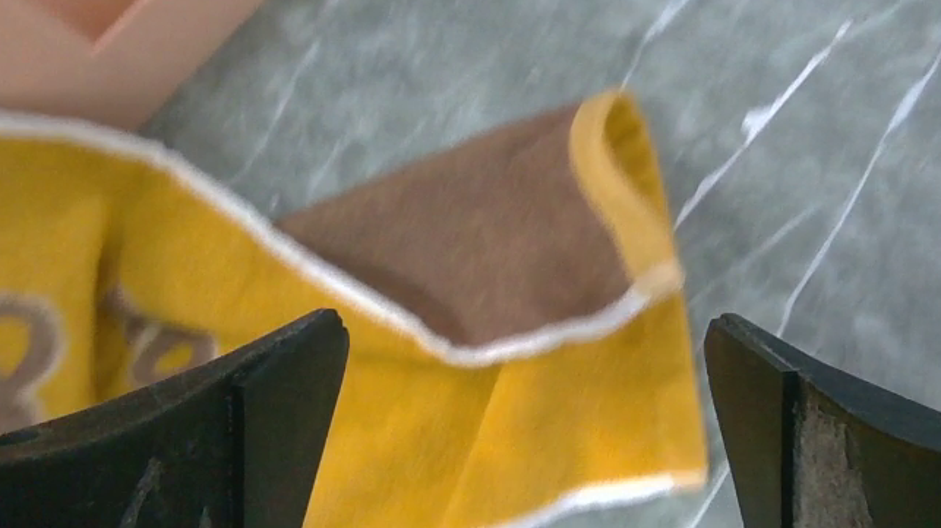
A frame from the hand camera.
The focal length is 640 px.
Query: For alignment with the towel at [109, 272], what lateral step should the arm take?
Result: left by 16.9 cm
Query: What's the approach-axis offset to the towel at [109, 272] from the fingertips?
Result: 7.0 cm
